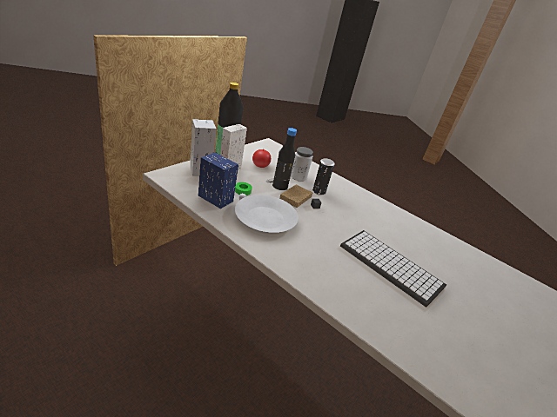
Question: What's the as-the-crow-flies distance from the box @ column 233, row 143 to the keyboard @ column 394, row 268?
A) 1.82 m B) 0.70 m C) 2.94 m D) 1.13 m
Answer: B) 0.70 m

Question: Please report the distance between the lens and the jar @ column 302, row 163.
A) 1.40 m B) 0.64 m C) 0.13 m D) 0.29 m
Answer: A) 1.40 m

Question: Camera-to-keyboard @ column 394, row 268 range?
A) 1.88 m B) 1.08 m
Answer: B) 1.08 m

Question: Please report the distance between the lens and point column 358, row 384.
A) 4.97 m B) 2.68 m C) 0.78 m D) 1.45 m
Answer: D) 1.45 m

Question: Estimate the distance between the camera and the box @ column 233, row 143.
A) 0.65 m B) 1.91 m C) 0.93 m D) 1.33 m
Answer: D) 1.33 m

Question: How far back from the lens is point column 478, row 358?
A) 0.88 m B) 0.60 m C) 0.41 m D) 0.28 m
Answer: A) 0.88 m

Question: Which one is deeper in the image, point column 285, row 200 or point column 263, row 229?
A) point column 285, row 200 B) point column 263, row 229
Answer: A) point column 285, row 200

